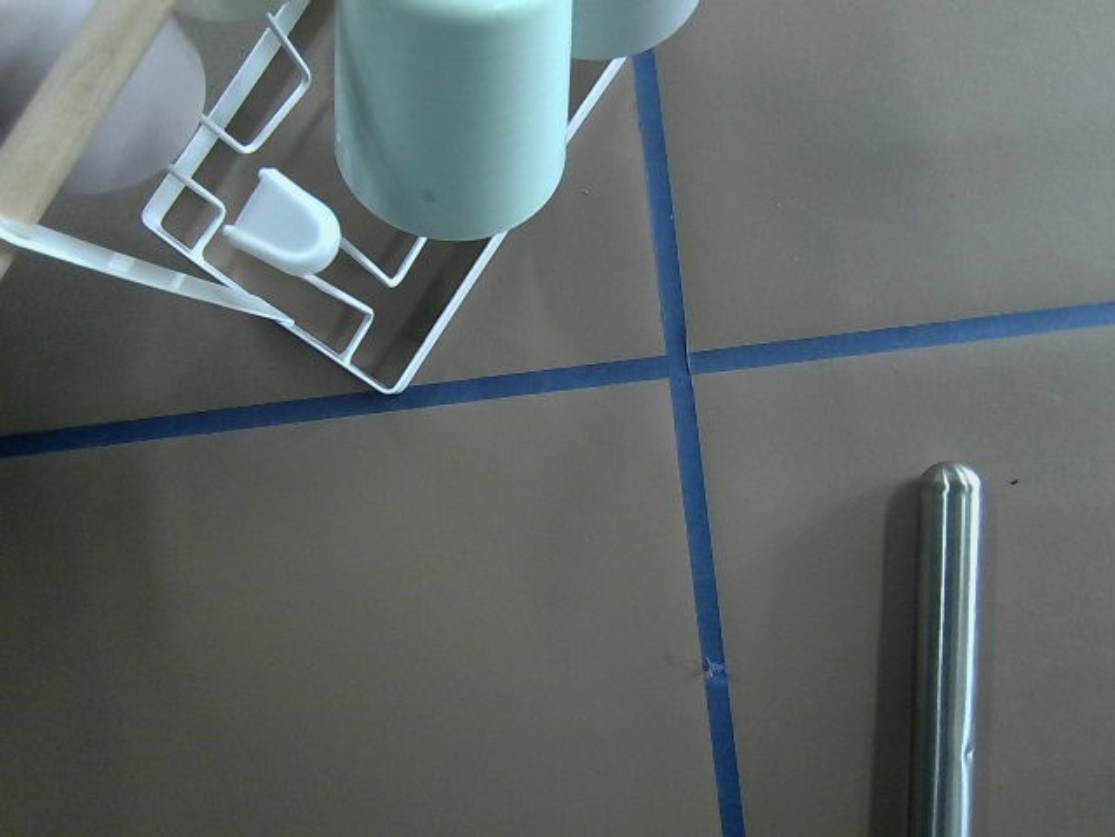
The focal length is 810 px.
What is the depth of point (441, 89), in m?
0.211
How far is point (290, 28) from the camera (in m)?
0.343
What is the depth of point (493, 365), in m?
0.350
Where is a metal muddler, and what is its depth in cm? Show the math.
Position in the image: (943, 789)
Edges: (917, 649), (976, 650)
Span in the image = √((976 − 917)² + (650 − 649)²) = 59 px
Physical span ≈ 2.4 cm
Distance from the camera = focal length × physical span ÷ span in the image = 810 × 2.4 ÷ 59 = 32.9 cm
